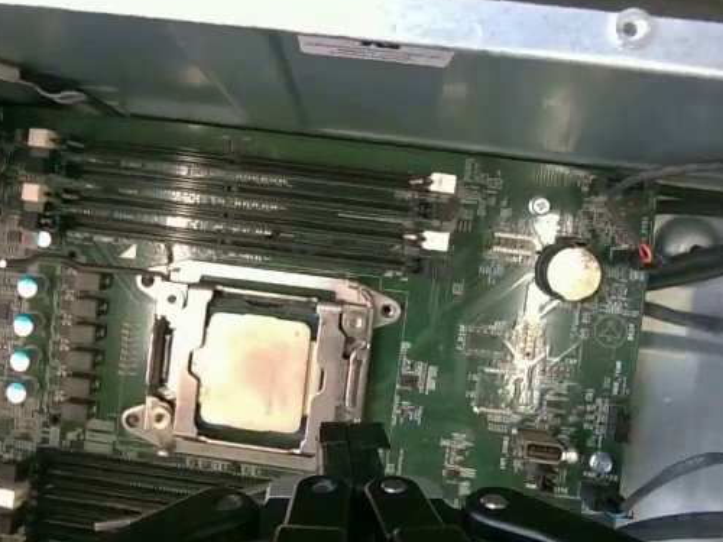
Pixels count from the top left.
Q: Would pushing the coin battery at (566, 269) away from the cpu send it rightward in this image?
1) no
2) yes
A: 2)
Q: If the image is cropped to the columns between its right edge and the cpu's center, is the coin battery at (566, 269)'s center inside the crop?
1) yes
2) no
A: 1)
